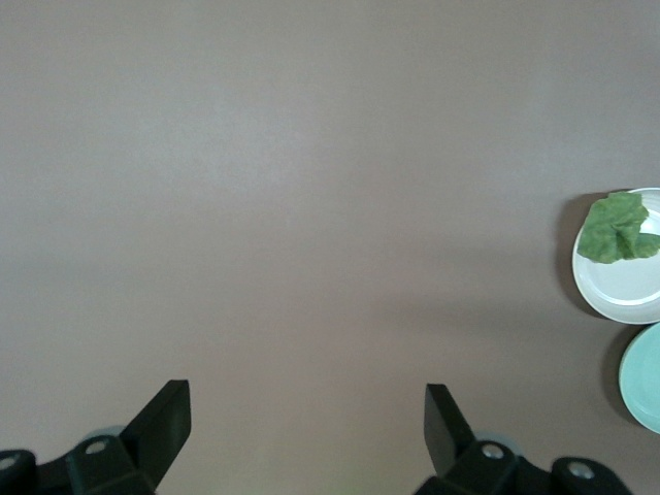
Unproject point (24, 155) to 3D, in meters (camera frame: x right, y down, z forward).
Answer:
(-0.482, -0.151, 0.618)

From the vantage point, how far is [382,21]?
0.56m

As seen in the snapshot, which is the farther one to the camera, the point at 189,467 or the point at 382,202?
the point at 189,467

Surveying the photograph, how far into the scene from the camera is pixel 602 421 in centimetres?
62.7

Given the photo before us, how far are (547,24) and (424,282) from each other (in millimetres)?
400

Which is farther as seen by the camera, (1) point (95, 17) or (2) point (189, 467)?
(2) point (189, 467)

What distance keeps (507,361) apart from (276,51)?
0.58 metres

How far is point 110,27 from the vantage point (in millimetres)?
584

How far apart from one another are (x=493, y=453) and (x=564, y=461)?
17 mm

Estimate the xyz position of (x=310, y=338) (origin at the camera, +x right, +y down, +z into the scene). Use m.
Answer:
(-0.035, 0.138, 0.635)

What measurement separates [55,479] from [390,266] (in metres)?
0.54

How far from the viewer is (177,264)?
2.066 feet

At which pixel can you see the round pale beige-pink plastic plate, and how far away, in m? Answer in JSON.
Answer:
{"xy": [620, 299], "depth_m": 0.591}

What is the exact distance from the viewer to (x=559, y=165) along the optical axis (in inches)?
22.69

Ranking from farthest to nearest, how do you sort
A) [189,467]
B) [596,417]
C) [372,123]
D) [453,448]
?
[189,467]
[596,417]
[372,123]
[453,448]

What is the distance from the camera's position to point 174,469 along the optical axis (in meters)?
0.68

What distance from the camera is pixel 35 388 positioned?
2.215ft

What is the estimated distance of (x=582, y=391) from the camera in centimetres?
62.2
